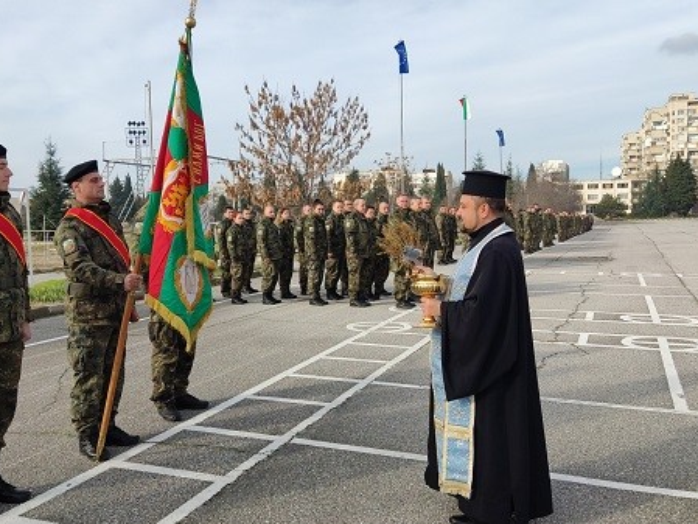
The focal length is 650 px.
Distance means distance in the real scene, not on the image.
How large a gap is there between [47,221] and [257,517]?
132ft

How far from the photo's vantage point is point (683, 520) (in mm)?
3715

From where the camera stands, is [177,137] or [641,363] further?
[641,363]

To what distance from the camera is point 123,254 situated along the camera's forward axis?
4.81 metres

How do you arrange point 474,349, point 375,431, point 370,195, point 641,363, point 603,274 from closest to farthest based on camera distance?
point 474,349
point 375,431
point 641,363
point 603,274
point 370,195

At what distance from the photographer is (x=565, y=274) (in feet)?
60.8

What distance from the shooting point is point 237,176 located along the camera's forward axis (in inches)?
1002

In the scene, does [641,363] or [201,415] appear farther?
[641,363]

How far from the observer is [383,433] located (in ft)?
16.7

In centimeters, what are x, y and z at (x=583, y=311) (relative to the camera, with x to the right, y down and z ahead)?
(403, 86, 1147)

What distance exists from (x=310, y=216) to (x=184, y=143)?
26.1 feet

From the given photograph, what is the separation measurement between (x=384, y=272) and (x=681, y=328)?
572 cm

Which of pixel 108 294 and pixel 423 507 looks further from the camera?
pixel 108 294

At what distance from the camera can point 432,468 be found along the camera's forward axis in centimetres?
378

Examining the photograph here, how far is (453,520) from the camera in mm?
3608

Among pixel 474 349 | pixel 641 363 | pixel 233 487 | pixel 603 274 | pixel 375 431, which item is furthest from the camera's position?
pixel 603 274

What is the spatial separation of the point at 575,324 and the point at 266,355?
5.04m

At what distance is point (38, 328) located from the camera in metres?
10.1

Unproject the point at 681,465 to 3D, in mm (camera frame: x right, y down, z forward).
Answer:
(2230, 1369, 4519)

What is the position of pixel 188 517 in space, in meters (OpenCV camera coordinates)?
(-0.90, 1.44, 3.61)

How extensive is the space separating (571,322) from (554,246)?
25.5 m

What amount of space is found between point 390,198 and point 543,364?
89.9 ft

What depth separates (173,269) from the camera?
5097 millimetres
